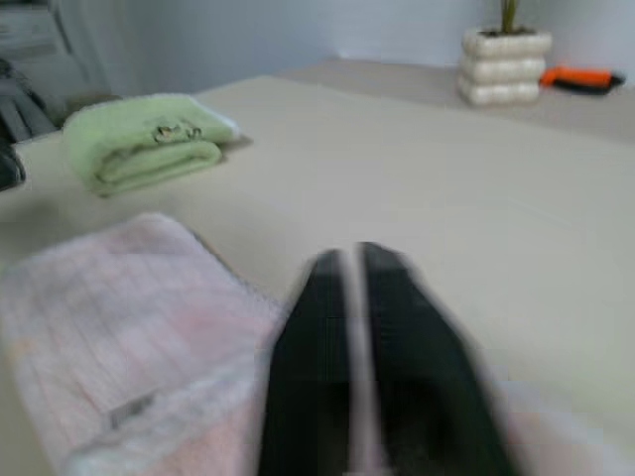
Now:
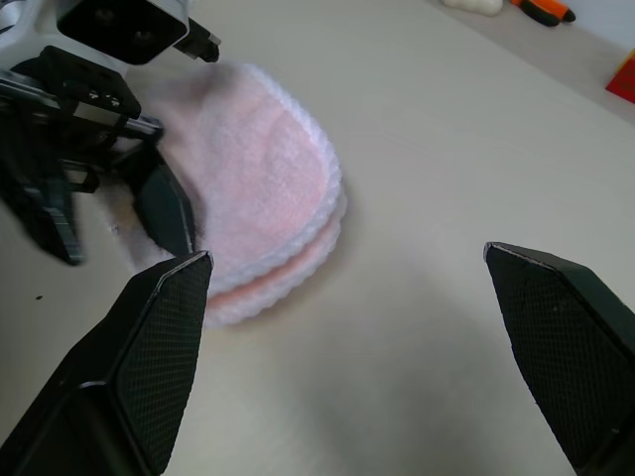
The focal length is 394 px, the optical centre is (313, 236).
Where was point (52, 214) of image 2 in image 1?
out of view
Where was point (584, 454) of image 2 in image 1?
on the gripper
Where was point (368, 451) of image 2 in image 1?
out of view
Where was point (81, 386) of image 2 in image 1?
on the gripper
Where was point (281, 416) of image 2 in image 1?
out of view
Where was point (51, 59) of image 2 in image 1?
out of view
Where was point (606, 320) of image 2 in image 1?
on the gripper
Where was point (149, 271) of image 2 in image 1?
on the gripper
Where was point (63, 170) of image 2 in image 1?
out of view
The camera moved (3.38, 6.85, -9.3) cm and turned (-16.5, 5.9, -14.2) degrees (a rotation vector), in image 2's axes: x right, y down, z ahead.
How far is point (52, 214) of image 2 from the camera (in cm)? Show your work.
In image 1: out of view, so can't triangulate
Depth: about 12.3 cm
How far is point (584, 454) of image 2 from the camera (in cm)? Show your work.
In image 1: it moves with the camera, so can't triangulate
Depth: about 6.5 cm
